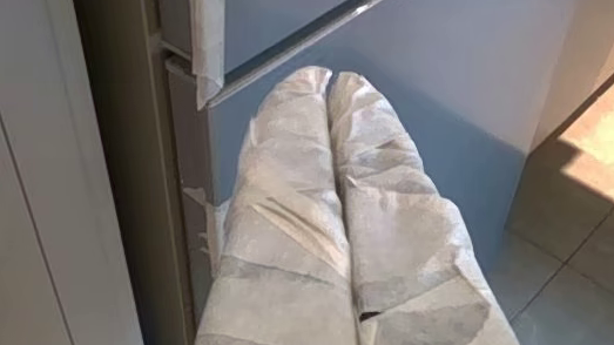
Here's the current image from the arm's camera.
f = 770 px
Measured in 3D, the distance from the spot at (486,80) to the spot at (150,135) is 43.8 cm.
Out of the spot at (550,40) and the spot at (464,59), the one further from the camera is the spot at (550,40).
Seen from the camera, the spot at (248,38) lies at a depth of 47.6 cm.
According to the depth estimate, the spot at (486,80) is 84.3 cm from the camera.
